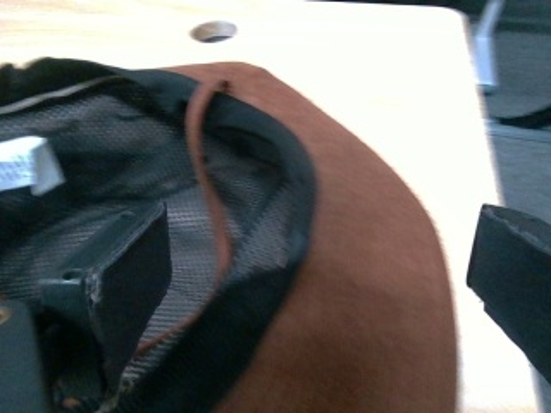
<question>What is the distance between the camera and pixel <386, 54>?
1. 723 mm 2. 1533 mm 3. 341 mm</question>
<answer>3.</answer>
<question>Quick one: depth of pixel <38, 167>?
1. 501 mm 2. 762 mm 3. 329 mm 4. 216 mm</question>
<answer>4.</answer>
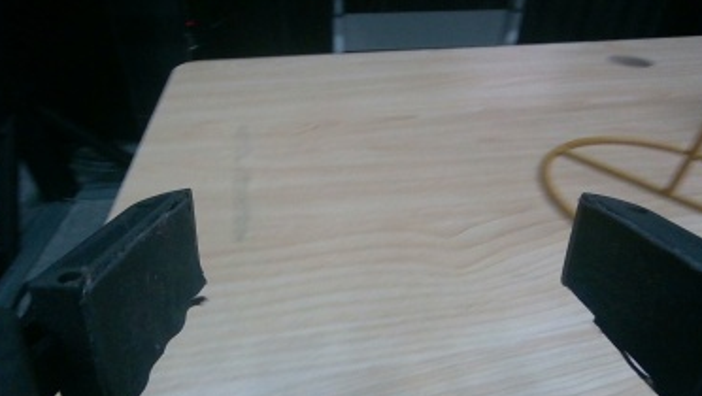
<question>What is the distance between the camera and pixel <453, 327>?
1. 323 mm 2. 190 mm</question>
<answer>2.</answer>
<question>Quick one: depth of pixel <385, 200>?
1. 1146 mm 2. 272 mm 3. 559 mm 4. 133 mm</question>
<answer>2.</answer>
